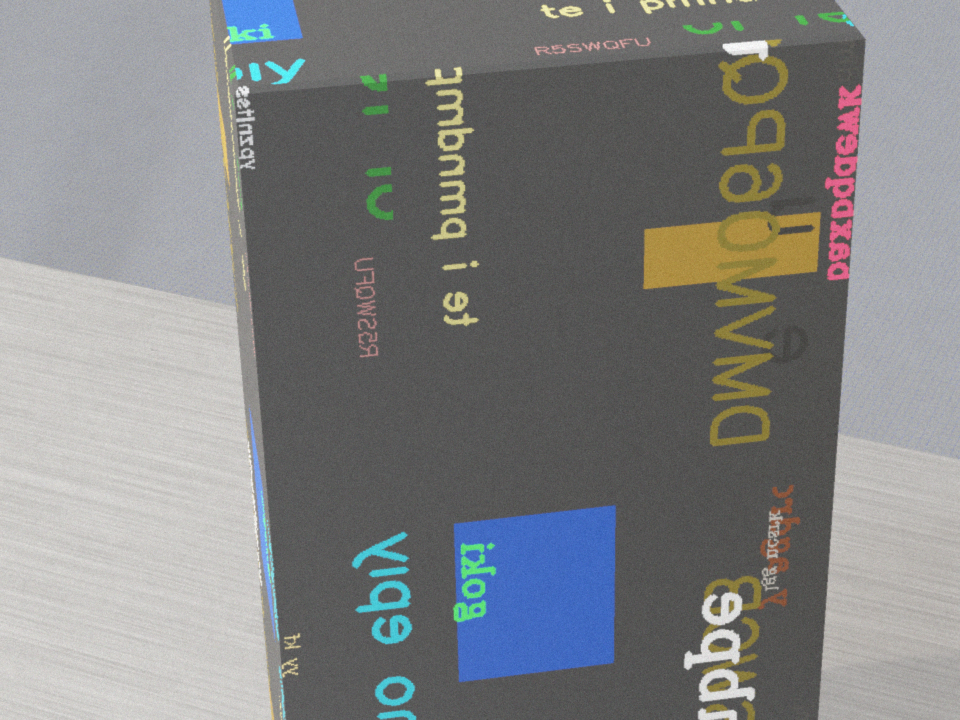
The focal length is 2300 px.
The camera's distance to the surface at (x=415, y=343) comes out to 346 millimetres.
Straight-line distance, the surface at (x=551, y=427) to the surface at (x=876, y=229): 2192 millimetres.
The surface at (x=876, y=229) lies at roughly 2504 millimetres from the camera.
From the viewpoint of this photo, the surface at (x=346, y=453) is 354 millimetres away.
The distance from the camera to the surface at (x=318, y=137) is 326 millimetres.
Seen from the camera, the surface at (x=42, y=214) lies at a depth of 2576 millimetres.
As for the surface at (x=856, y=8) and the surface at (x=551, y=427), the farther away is the surface at (x=856, y=8).
